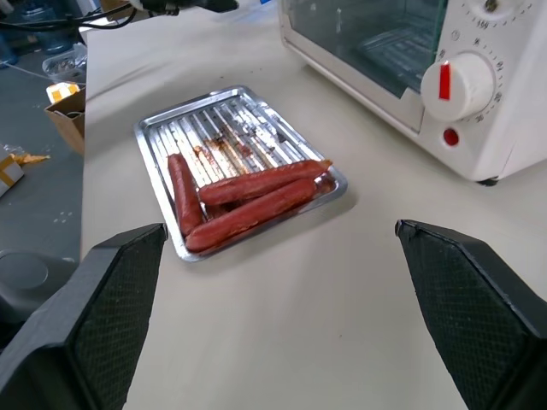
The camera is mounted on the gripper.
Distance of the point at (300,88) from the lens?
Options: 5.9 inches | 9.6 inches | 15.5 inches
15.5 inches

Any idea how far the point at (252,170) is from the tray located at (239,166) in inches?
0.6 inches

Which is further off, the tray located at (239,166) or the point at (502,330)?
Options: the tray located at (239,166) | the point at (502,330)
the tray located at (239,166)

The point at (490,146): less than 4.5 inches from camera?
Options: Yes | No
No

